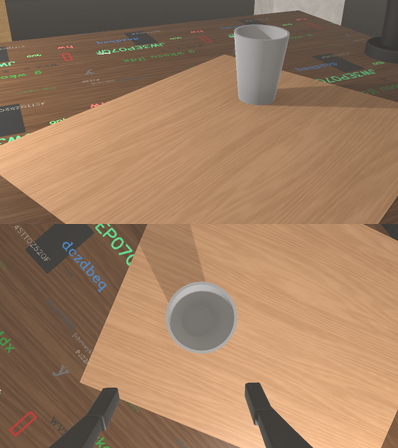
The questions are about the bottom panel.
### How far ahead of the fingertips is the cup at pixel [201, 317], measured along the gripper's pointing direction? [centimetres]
Approx. 19.3 cm.

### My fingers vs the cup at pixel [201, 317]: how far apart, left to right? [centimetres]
Right: 1.6 cm.

